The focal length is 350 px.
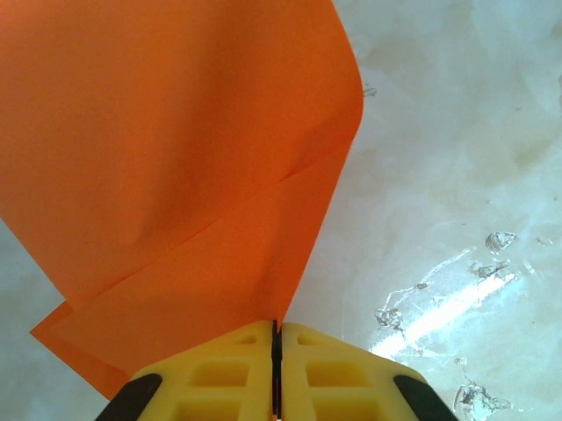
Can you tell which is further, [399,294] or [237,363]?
[399,294]

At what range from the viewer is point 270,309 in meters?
0.120

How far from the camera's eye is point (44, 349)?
125 mm

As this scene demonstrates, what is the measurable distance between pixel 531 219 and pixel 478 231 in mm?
19

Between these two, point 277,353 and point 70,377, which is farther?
point 70,377

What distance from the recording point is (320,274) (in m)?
0.121

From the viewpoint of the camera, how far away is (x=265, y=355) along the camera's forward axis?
71 mm

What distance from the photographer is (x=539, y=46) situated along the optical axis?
11.9cm

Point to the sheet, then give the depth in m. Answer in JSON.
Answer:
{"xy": [176, 158], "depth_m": 0.122}

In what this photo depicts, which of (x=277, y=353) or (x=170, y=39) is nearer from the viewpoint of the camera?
(x=277, y=353)

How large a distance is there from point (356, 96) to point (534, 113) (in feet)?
0.202

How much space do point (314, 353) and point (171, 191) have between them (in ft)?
0.253

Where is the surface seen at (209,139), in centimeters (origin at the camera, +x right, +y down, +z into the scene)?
(-2.3, -2.6, 12.2)

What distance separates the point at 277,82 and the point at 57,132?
0.081m

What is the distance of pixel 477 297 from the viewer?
0.389 feet

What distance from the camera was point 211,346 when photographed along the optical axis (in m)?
0.076

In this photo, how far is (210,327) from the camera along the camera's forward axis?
0.120 meters

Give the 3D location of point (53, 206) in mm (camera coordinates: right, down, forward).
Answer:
(-80, -2, 123)
